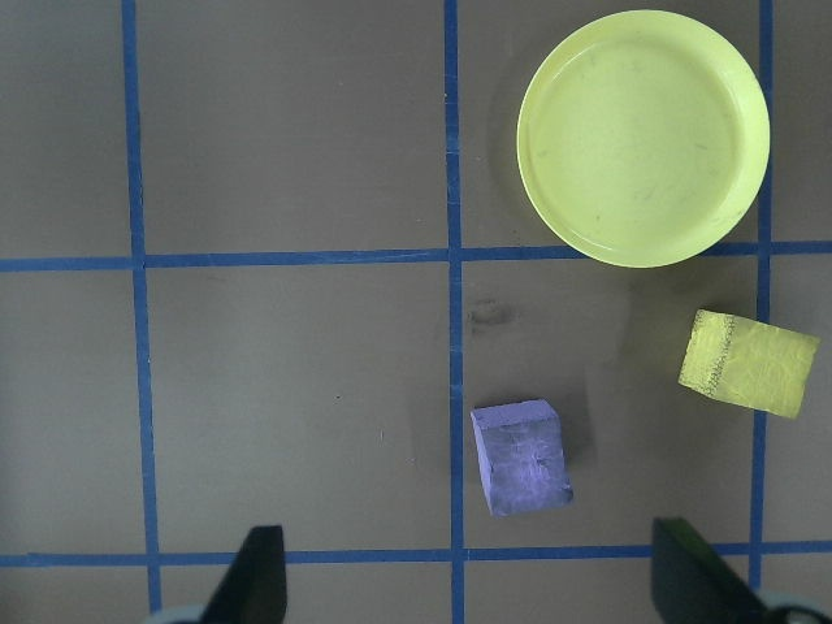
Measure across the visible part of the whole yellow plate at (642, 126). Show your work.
Real size ≈ 18.1 cm
Edges: (518, 138), (768, 138)
Apparent size = 768 − 518 = 250 px
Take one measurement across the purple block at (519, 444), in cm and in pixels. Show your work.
Real size ≈ 7.7 cm
Edges: (513, 404), (531, 510)
Apparent size = √((531 − 513)² + (510 − 404)²) = 108 px
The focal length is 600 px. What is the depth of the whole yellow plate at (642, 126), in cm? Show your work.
Depth = focal length × real size / apparent size = 600 × 18.1 / 250 = 43.4 cm
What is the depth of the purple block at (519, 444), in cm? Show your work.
Depth = focal length × real size / apparent size = 600 × 7.7 / 108 = 42.8 cm
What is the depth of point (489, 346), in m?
0.463
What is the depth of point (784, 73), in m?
0.446
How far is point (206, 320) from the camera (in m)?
0.462
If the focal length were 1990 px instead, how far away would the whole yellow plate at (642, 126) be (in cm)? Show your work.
Depth = focal length × real size / apparent size = 1990 × 18.1 / 250 = 144.1 cm
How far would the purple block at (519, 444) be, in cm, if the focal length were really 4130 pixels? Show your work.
Depth = focal length × real size / apparent size = 4130 × 7.7 / 108 = 294.5 cm
